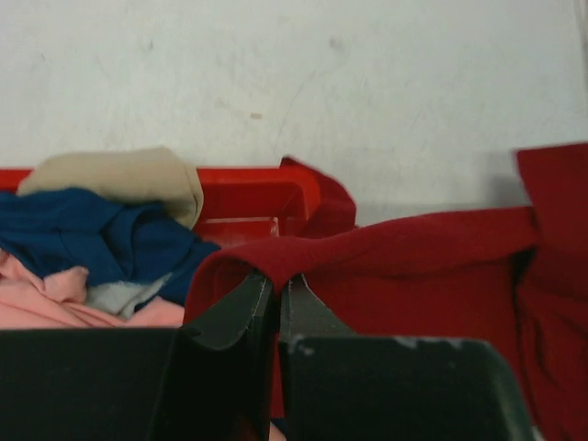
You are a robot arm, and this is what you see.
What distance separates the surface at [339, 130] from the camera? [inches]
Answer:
About 14.6 inches.
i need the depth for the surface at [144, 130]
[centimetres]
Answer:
About 33.2 centimetres.
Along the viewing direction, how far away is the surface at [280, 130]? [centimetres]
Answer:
About 35.9 centimetres.
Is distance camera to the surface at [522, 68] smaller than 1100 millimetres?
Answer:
Yes.
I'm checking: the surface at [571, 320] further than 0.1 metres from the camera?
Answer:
Yes.
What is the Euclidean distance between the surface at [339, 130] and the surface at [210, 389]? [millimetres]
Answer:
About 351 millimetres.
